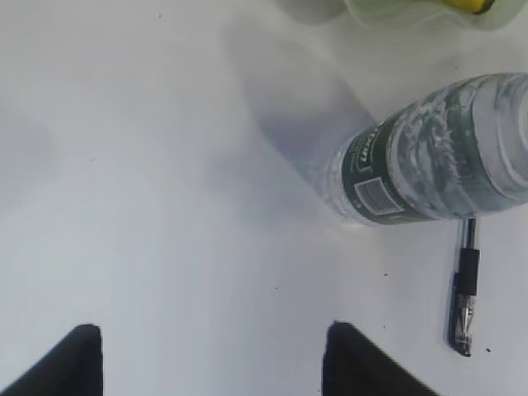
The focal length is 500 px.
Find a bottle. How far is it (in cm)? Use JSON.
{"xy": [452, 156], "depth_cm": 20.6}
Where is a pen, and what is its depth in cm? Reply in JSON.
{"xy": [465, 280], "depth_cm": 32.7}
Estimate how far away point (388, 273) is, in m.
0.325
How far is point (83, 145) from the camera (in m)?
0.301
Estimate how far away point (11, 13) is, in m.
0.299
